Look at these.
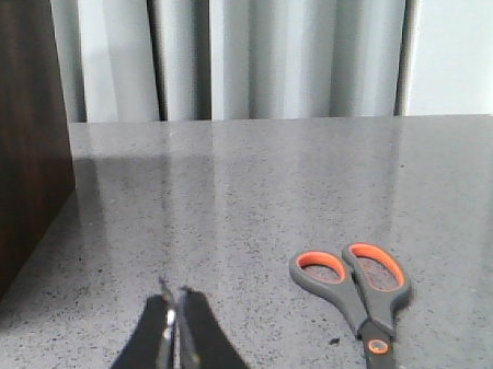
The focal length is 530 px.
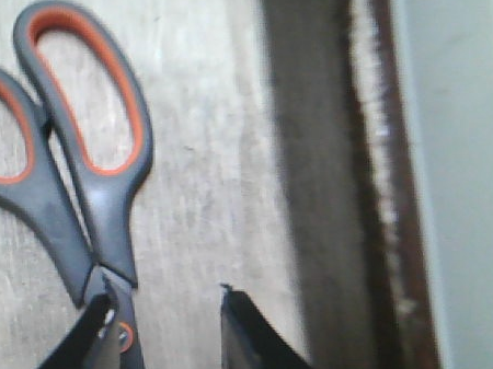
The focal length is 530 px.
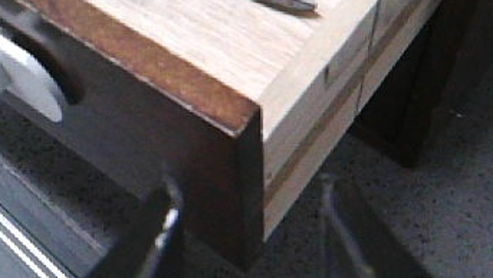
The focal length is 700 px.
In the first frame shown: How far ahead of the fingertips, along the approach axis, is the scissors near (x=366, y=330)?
about 6.6 in
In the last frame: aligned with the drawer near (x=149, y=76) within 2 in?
yes
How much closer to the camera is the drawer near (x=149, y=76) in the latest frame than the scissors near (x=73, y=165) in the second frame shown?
1.6 in
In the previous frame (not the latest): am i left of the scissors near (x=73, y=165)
no
